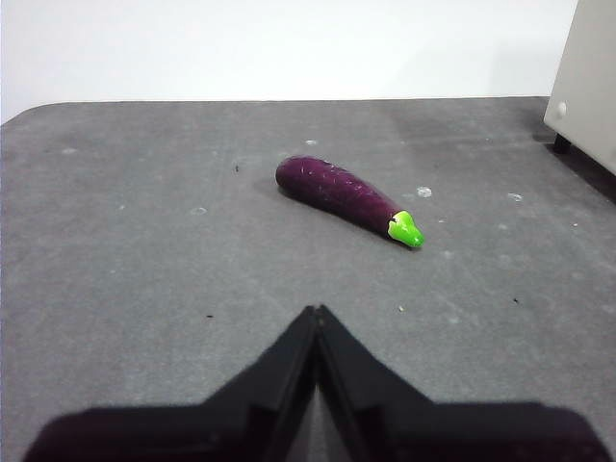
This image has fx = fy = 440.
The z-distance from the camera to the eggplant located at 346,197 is 39.7 centimetres.
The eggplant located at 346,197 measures 4.0 centimetres across.
